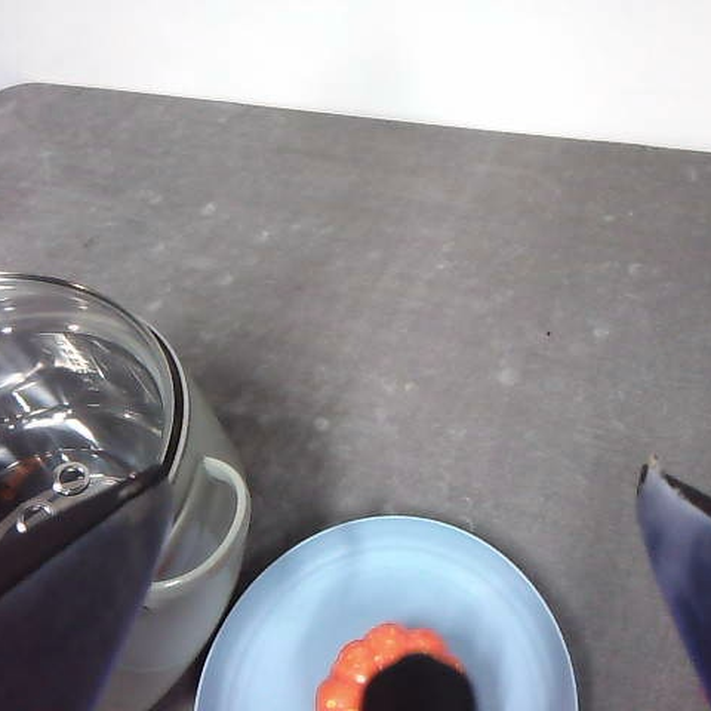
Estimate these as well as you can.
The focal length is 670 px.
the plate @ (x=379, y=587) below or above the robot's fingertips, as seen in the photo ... below
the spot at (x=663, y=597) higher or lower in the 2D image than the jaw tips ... lower
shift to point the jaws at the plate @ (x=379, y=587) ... left: 1.6 centimeters, down: 20.6 centimeters
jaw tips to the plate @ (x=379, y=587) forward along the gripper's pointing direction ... 21.1 centimeters
